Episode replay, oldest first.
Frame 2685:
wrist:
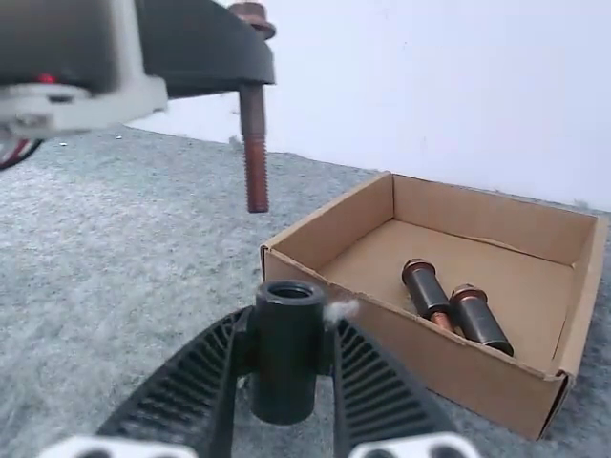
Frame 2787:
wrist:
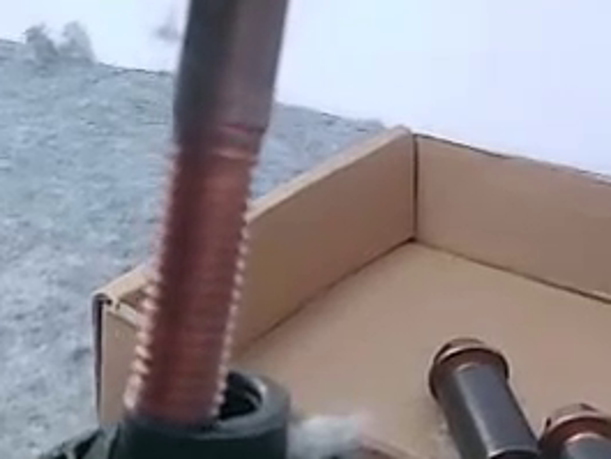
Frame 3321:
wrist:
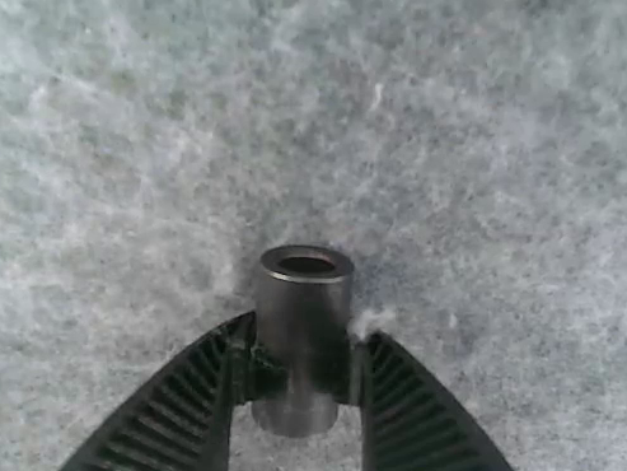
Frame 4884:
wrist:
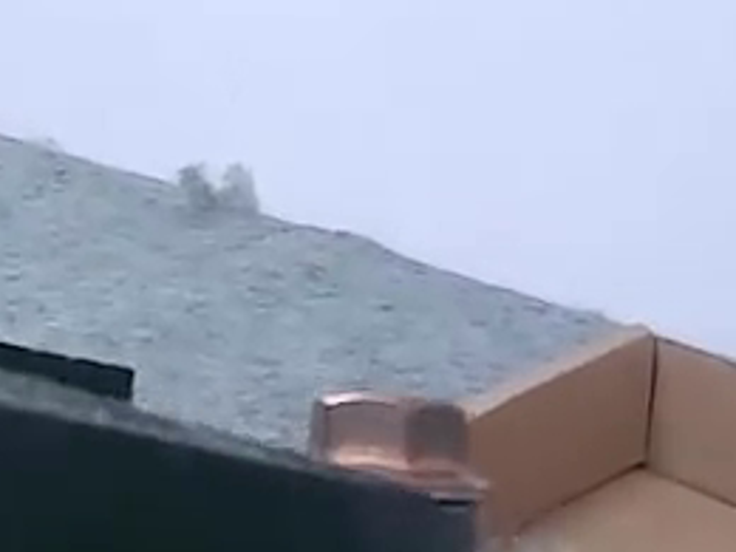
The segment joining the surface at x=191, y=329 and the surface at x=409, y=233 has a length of 11.7 cm.
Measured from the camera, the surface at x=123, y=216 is 50.7 cm away.
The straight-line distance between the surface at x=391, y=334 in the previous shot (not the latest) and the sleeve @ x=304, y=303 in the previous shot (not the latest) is 3.3 cm.
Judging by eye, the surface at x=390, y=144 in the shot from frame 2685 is 43.9 cm from the camera.
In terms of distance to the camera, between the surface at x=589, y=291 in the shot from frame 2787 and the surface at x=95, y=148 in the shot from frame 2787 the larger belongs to the surface at x=95, y=148 in the shot from frame 2787.
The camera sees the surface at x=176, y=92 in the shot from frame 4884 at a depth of 53.9 cm.
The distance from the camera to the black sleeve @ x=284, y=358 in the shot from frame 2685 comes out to 10.8 cm.
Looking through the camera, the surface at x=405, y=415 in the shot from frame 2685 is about 8.1 cm away.
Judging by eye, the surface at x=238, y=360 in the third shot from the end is 27.9 cm from the camera.
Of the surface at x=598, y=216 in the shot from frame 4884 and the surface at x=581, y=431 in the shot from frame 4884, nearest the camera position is the surface at x=581, y=431 in the shot from frame 4884.
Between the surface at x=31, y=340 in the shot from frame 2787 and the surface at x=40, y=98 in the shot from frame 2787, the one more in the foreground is the surface at x=31, y=340 in the shot from frame 2787.
